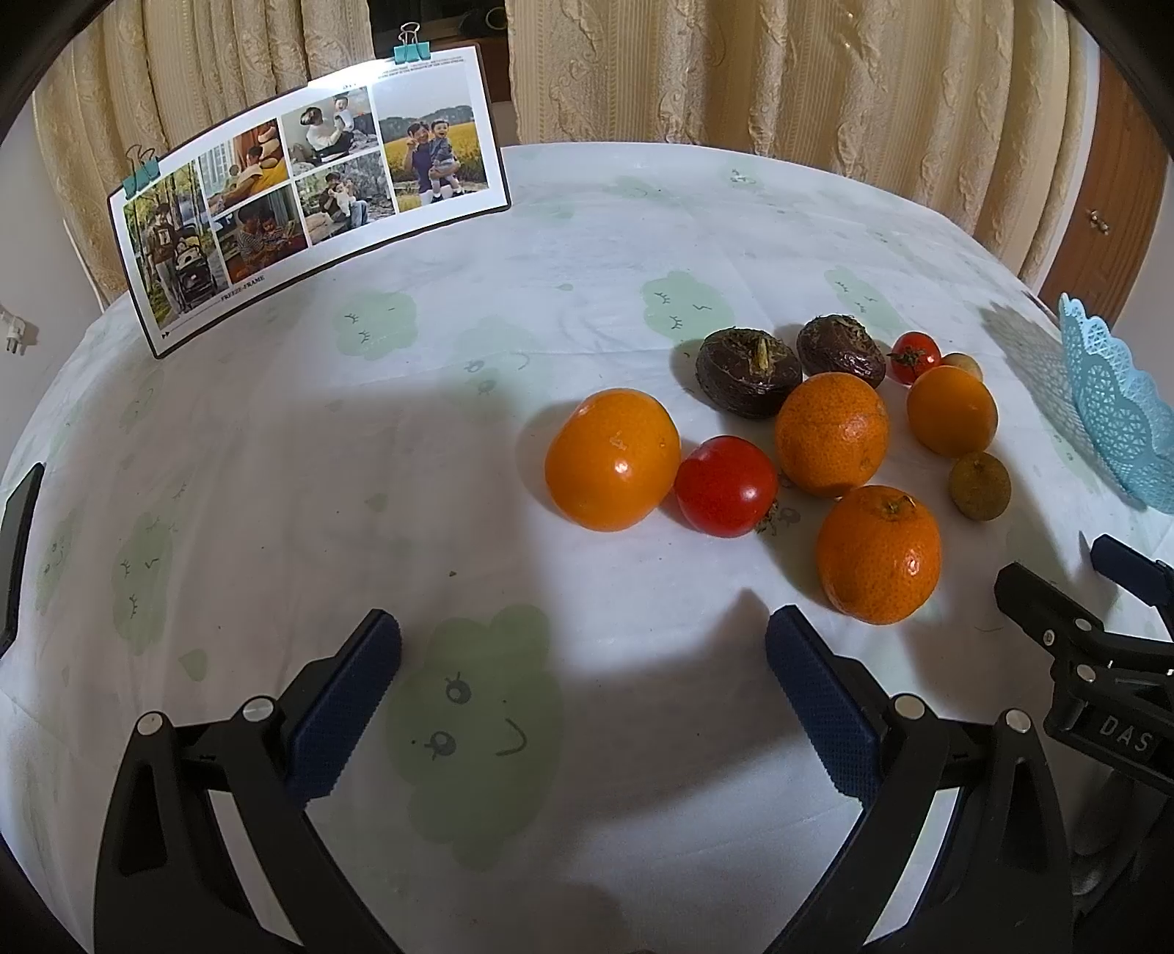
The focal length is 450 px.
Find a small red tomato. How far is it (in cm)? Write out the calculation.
Pixel: (727, 485)
Edge pixels: (692, 453), (760, 520)
Size in the image = √((760 - 692)² + (520 - 453)²) = 95 px
Actual size ≈ 2.6 cm
Distance = focal length × actual size / size in the image = 450 × 2.6 / 95 = 12.3 cm
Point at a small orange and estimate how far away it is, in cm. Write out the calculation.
Pixel: (613, 461)
Edge pixels: (568, 516), (660, 404)
Size in the image = √((660 - 568)² + (516 - 404)²) = 145 px
Actual size ≈ 3.7 cm
Distance = focal length × actual size / size in the image = 450 × 3.7 / 145 = 11.5 cm
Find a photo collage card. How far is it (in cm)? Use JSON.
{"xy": [376, 153], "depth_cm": 21.8}
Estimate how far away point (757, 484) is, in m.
0.11
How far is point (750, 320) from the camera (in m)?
0.19
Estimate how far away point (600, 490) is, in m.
0.11
